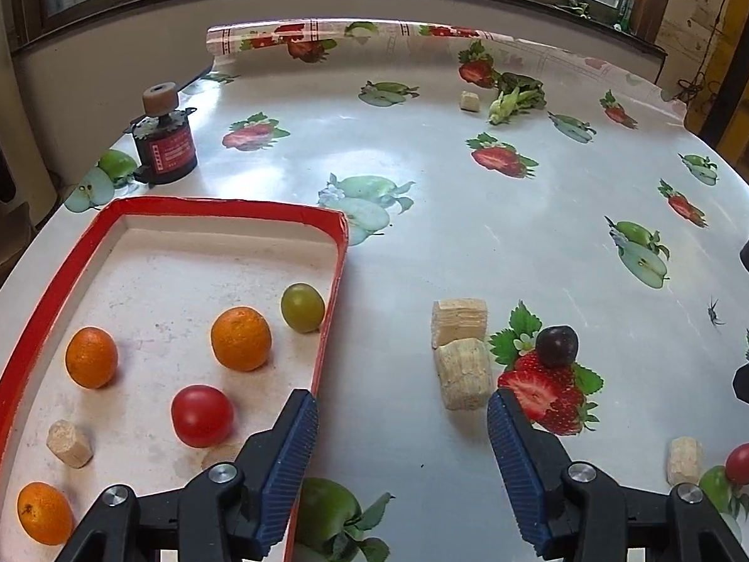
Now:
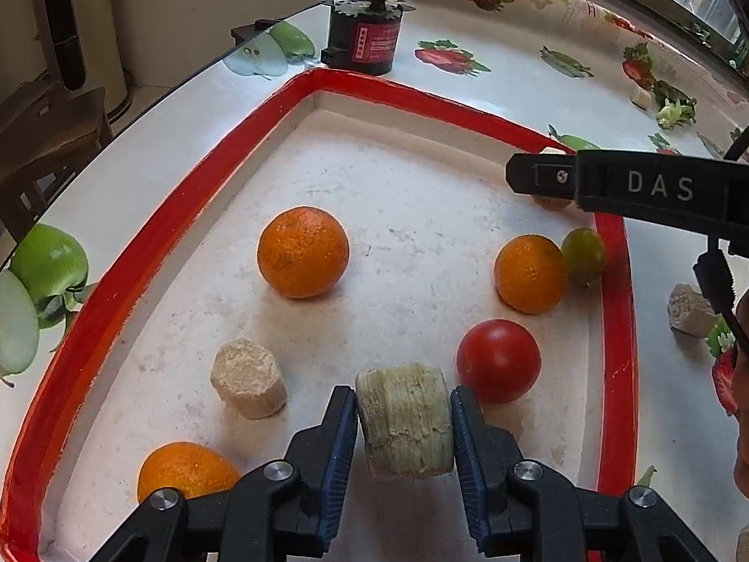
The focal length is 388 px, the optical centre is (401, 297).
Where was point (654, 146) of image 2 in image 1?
[470, 150]
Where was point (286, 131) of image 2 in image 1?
[102, 257]
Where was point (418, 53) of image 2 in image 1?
[226, 139]
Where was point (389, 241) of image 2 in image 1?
[154, 333]
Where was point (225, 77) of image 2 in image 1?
[66, 218]
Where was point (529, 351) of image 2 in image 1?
[216, 405]
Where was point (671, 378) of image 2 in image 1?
[424, 401]
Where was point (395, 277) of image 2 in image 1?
[155, 361]
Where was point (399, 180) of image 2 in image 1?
[170, 279]
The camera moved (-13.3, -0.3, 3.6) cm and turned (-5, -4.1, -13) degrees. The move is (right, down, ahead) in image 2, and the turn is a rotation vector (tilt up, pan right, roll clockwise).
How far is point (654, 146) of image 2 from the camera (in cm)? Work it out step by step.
Match in image 1: (470, 150)
Lens distortion: too large to triangulate
Estimated depth ≈ 32.5 cm
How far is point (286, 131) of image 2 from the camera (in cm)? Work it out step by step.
Match in image 1: (102, 257)
Lens distortion: too large to triangulate
Estimated depth ≈ 21.0 cm
